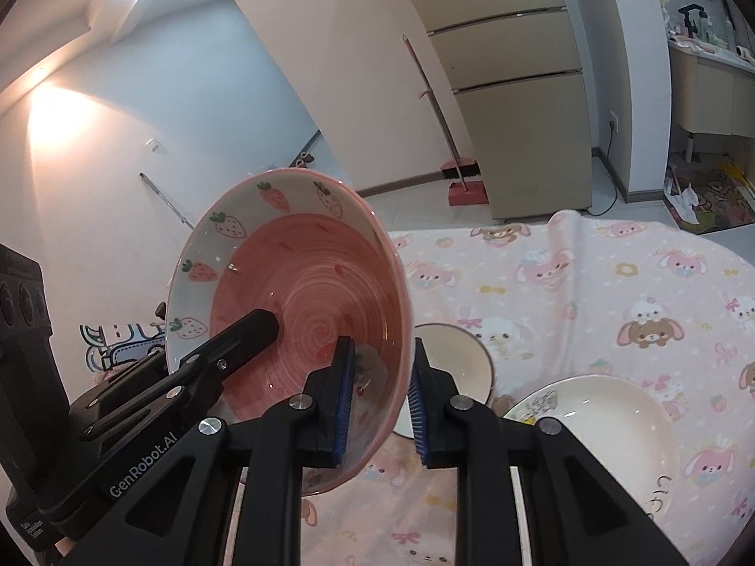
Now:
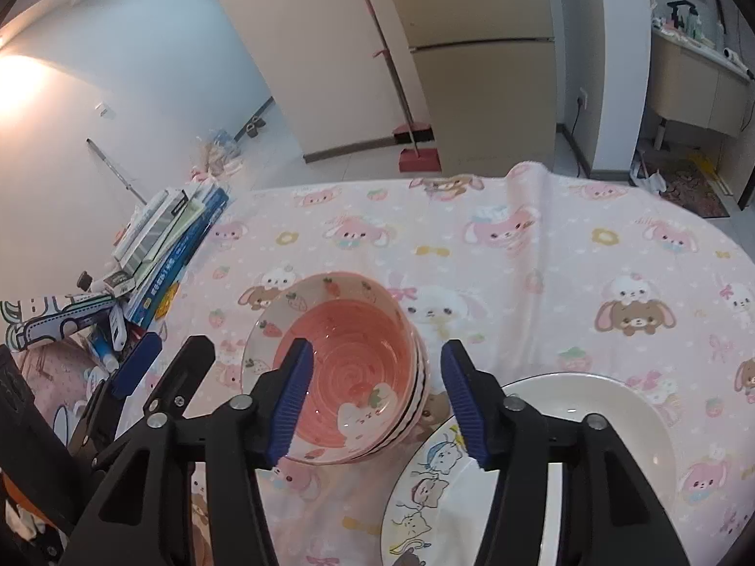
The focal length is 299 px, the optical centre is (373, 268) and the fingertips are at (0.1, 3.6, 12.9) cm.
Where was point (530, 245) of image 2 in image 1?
[567, 282]
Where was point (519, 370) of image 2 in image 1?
[557, 378]
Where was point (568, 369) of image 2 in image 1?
[591, 374]
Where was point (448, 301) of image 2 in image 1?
[506, 328]
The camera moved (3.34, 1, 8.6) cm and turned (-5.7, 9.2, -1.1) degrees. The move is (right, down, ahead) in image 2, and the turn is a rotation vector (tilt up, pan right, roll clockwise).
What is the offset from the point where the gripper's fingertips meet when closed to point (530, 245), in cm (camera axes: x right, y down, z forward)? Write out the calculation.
Same point in image 1: (567, 282)
Lens distortion: too large to triangulate
Estimated depth ~ 25.2 cm
Right of the camera ~ 14.7 cm
Down from the camera ~ -2.1 cm
Offset = (right, down, depth) - fingertips = (14.7, -2.1, 25.2) - (0.1, 3.6, 12.9) = (14.6, -5.7, 12.3) cm
Between the fingers? no
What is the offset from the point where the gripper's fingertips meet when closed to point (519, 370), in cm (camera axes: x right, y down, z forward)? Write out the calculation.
Same point in image 1: (557, 378)
Lens distortion: too large to triangulate
Estimated depth ~ 20.7 cm
Right of the camera ~ 11.6 cm
Down from the camera ~ 8.1 cm
Offset = (right, down, depth) - fingertips = (11.6, 8.1, 20.7) - (0.1, 3.6, 12.9) = (11.5, 4.5, 7.8) cm
Between the fingers? no
